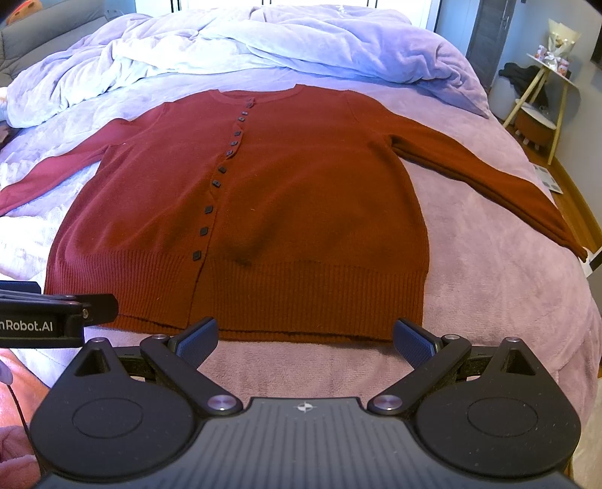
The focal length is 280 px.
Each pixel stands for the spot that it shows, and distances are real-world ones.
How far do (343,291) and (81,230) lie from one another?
13.30 inches

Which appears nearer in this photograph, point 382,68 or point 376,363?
point 376,363

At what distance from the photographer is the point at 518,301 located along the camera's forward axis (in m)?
0.270

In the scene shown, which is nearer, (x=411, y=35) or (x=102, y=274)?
(x=102, y=274)

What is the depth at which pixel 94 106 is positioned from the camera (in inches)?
22.83

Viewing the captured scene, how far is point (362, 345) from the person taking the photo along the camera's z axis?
0.244 metres

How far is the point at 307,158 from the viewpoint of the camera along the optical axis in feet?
1.207

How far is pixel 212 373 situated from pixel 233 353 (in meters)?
0.027

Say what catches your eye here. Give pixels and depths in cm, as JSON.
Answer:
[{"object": "bed", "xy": [489, 286], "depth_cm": 28.1}]

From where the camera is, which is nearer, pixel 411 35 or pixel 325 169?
pixel 325 169

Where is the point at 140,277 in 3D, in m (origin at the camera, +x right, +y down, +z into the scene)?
(-0.171, 0.023, 0.256)

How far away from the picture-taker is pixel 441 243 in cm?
31.4

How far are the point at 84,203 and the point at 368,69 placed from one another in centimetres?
65.8

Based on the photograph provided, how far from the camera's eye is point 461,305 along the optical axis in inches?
10.56

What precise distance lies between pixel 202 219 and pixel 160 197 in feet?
0.274

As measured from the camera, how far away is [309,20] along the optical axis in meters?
0.580

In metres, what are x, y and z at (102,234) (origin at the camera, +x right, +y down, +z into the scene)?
(-0.253, -0.026, 0.285)

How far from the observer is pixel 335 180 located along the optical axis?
0.343m
